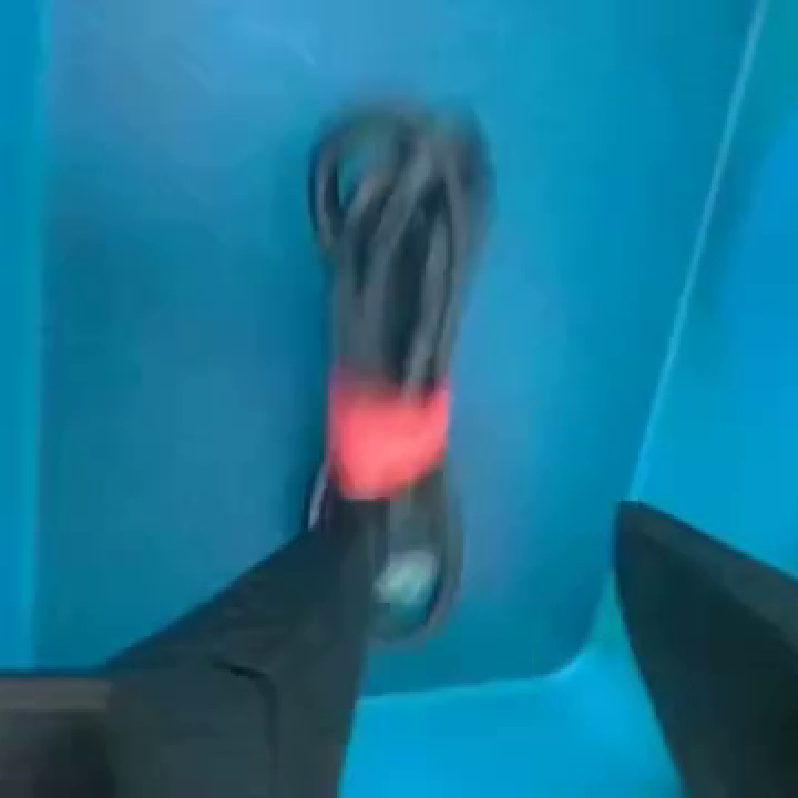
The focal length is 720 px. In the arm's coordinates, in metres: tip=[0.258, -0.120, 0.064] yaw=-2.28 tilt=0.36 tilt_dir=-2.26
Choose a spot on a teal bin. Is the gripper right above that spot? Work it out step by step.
Teal bin: pixel (743, 145)
Going straight down, the gripper lands at: (357, 374)
Gap right in the image ≈ 0.110 m
Gap up in the image ≈ 0.055 m
Image right, in the arm's axes = (cos(yaw), sin(yaw)) = (cos(-2.28), sin(-2.28)) = (-0.651, -0.759)
Image up, in the arm's axes = (-sin(yaw), cos(yaw)) = (0.759, -0.651)
Move = gap right × image right + gap up × image up = 0.110 × (-0.651, -0.759) + 0.055 × (0.759, -0.651) = (-0.030, -0.119) m
New position = tip + move = (0.258, -0.120) + (-0.030, -0.119) = (0.228, -0.239) m
Length of the move = √((-0.030)² + (-0.119)²) = 0.123 m
Lined up (within 0.02 m)? 0.123 ≥ 0.02, so no
